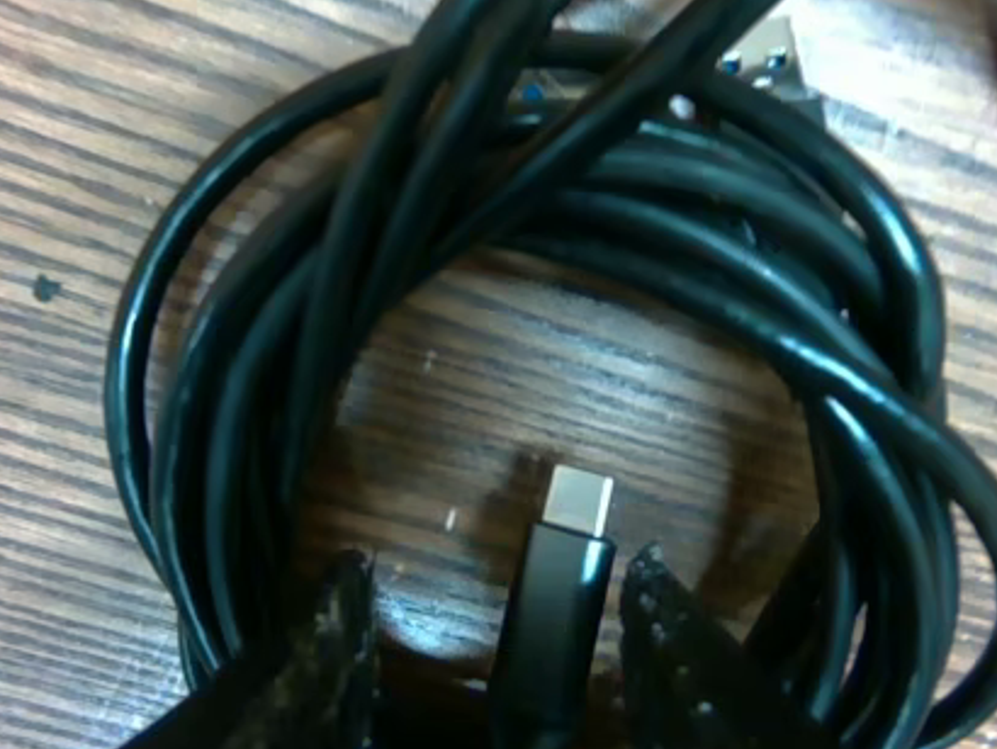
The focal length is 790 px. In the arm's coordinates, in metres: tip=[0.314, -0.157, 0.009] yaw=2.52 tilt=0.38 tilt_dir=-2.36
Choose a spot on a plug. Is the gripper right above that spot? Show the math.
Plug: at (538, 686)
Where the gripper would land: (500, 583)
Gap right in the image ≈ 0.005 m
Gap up in the image ≈ -0.012 m
Image right, in the arm's axes = (cos(yaw), sin(yaw)) = (cos(2.52), sin(2.52)) = (-0.813, 0.582)
Image up, in the arm's axes = (-sin(yaw), cos(yaw)) = (-0.582, -0.813)
Move = gap right × image right + gap up × image up = 0.005 × (-0.813, 0.582) + (-0.012) × (-0.582, -0.813) = (0.003, 0.013) m
Goal = tip + move = (0.314, -0.157) + (0.003, 0.013) = (0.317, -0.144) m
Length of the move = √(0.003² + 0.013²) = 0.013 m
Lined up (within 0.02 m)? 0.013 < 0.02, so yes
